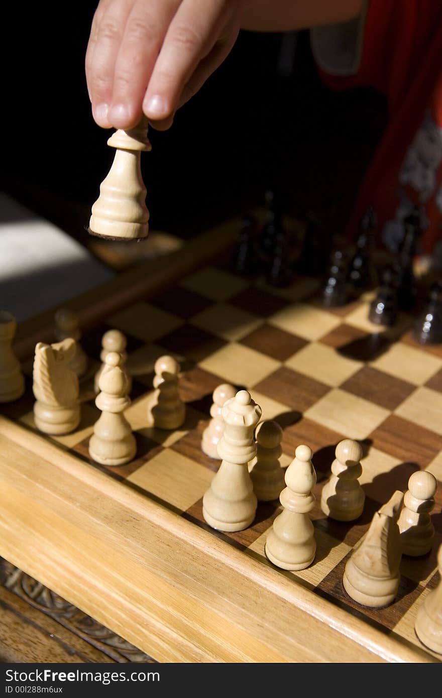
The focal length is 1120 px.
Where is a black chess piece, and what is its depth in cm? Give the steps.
Location: (407, 261)
Edges: (404, 310), (415, 207)
Size in the image = sqrt((415 - 404)**2 + (310 - 207)**2) = 104 px
True size ~ 6.1 cm
Distance = focal length * true size / size in the image = 1120 * 6.1 / 104 = 65.7 cm
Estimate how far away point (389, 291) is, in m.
0.630
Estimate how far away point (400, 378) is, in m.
0.587
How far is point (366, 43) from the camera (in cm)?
72.2
